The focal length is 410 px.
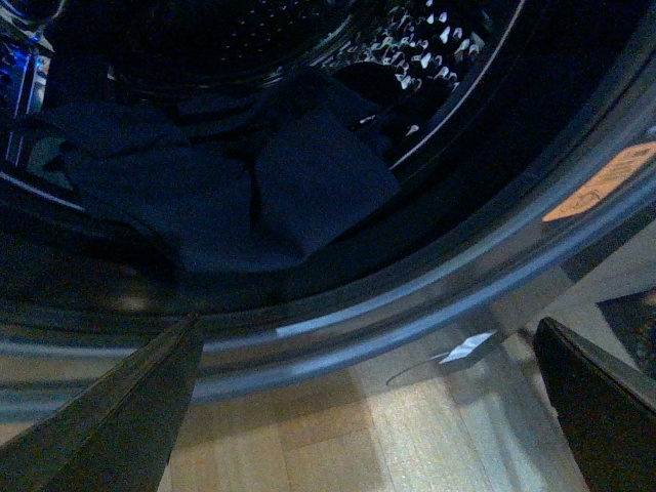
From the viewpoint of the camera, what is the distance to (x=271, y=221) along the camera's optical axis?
271 mm

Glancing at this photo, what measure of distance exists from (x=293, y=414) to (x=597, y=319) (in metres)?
0.46

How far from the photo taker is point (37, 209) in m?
0.23

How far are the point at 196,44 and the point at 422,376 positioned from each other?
1.755 feet

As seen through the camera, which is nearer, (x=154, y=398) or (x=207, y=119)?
(x=154, y=398)

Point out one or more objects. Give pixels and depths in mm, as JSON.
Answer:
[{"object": "clothes", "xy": [235, 174], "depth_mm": 289}, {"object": "floor", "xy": [409, 429], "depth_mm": 532}]

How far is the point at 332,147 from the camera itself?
10.65 inches

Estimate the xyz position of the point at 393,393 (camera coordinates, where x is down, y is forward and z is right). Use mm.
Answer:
(190, 549, 88)

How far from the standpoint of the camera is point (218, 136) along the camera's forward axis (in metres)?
0.31

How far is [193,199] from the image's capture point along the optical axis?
260 mm

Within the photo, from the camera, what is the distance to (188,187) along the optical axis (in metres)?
0.27

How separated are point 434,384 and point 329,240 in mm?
378

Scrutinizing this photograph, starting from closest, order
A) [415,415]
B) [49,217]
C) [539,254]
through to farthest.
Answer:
1. [49,217]
2. [539,254]
3. [415,415]

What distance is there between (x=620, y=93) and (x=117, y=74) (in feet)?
1.80

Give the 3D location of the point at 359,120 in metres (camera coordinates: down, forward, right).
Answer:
(-0.096, 0.299, 0.023)

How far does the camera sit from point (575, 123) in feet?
0.66

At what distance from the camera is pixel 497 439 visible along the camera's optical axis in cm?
54.2

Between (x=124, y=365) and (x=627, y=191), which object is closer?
(x=124, y=365)
